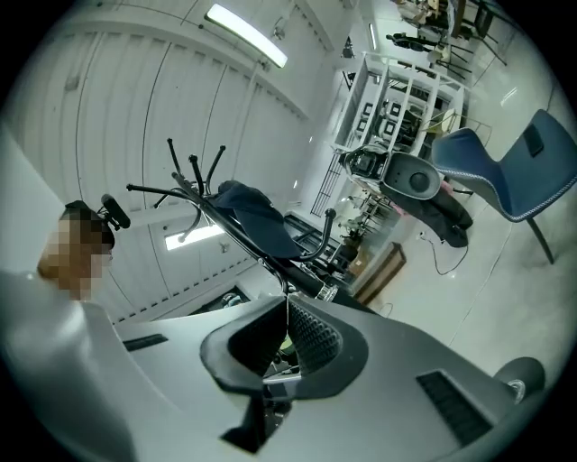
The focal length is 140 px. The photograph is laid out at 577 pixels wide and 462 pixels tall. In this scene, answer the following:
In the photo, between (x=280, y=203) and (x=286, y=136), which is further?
(x=280, y=203)

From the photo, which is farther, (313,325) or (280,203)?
(280,203)

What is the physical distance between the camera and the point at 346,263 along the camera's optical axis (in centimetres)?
337.1

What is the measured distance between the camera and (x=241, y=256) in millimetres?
3246

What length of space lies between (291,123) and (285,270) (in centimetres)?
297.8

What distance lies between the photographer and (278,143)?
92.51 inches

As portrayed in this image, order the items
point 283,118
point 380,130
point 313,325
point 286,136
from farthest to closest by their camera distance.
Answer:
point 286,136 > point 283,118 > point 380,130 > point 313,325

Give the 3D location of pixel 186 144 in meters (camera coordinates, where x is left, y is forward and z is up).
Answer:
(1.149, 1.188, 0.956)

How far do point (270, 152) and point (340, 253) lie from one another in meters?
2.892

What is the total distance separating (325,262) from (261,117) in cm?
368.3

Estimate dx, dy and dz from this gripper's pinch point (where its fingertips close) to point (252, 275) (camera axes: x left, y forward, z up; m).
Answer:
(0.850, 3.127, -1.109)

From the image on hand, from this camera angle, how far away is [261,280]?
321.1 centimetres

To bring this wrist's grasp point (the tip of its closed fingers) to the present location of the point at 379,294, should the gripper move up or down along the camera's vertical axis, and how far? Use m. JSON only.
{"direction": "down", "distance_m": 0.987}

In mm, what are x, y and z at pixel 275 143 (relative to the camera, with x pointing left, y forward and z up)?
(223, 2301, 1592)

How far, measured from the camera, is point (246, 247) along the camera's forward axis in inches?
9.81

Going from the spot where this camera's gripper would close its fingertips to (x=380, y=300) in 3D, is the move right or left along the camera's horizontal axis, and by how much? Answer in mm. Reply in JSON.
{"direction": "right", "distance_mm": 1402}

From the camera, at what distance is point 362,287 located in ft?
7.137

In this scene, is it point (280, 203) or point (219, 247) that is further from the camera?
point (280, 203)

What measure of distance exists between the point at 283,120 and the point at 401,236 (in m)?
3.078

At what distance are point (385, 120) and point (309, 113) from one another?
1.488 m

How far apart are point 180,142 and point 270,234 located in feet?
5.750

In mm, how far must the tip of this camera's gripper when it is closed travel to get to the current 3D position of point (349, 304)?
142

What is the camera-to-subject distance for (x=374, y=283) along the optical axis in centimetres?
201.2

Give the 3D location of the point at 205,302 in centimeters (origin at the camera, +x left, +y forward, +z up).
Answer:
(175.2, 243.8, -157.3)

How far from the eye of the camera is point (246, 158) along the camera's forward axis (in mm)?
2001

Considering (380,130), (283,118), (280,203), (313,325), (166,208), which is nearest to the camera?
(313,325)
